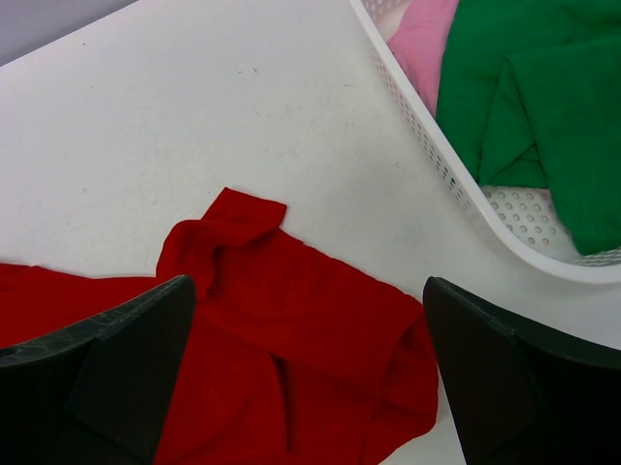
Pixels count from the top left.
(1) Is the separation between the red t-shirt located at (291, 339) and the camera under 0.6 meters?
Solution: yes
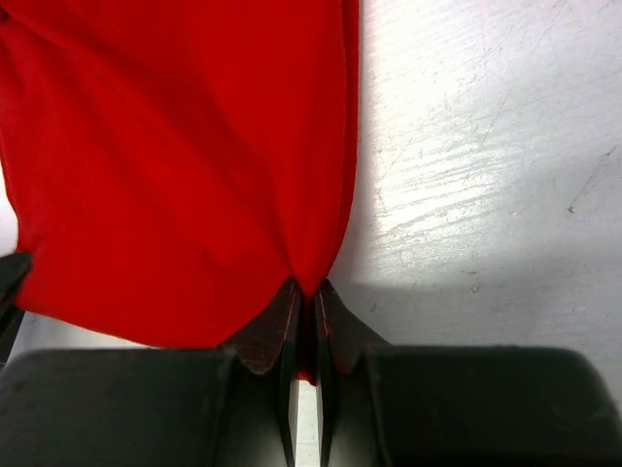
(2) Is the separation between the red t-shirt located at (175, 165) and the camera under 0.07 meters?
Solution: no
